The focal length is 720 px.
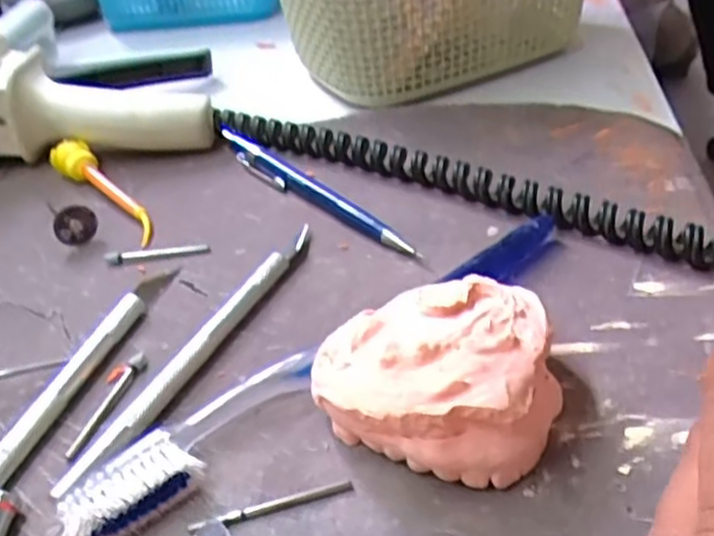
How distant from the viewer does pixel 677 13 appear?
2.00m

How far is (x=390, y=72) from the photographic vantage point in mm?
358

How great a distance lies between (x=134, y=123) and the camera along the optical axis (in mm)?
345

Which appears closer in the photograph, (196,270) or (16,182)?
(196,270)

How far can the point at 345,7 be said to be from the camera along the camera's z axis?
1.110 feet

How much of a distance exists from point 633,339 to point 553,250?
5.3 cm

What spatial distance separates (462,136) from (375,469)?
0.19m

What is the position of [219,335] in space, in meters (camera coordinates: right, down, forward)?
(-0.047, 0.023, 0.246)

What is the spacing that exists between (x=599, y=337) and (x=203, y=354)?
129mm

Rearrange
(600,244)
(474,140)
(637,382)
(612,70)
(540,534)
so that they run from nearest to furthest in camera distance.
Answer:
(540,534), (637,382), (600,244), (474,140), (612,70)

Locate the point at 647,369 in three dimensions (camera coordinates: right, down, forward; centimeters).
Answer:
(8.8, 3.1, 21.8)

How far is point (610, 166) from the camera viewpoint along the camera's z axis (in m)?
0.31

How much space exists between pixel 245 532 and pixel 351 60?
24.2 cm

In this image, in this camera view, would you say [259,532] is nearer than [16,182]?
Yes

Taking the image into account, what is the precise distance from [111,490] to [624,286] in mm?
175

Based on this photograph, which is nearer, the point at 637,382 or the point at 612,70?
the point at 637,382

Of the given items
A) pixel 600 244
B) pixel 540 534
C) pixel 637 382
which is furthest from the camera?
pixel 600 244

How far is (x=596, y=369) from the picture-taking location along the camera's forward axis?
0.22 metres

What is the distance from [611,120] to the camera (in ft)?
1.10

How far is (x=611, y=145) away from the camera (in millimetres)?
322

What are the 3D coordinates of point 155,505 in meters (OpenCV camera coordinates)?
(-0.054, 0.063, 0.193)

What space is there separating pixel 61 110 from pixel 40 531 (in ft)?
0.72

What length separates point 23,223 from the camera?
0.33m
